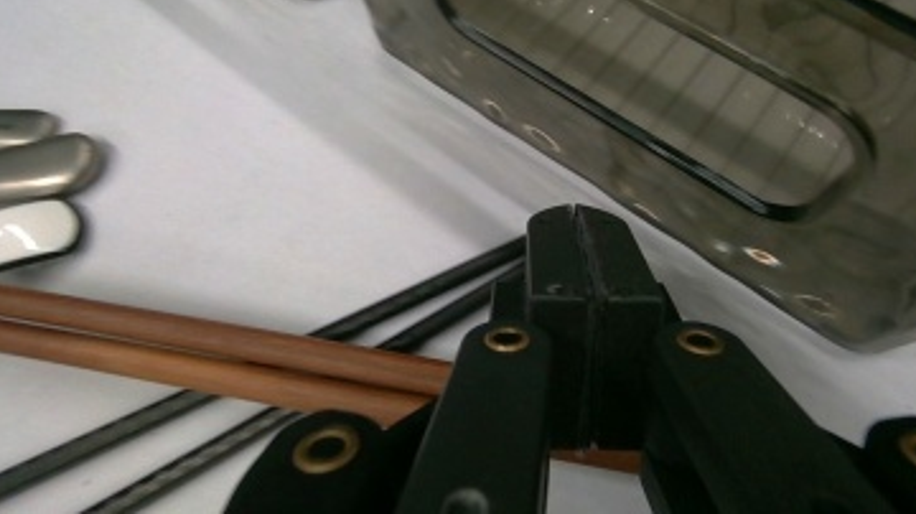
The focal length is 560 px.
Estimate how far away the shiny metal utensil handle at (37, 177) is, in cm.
14.7
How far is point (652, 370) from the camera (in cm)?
7.0
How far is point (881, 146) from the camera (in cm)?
7.3
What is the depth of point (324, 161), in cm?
14.4
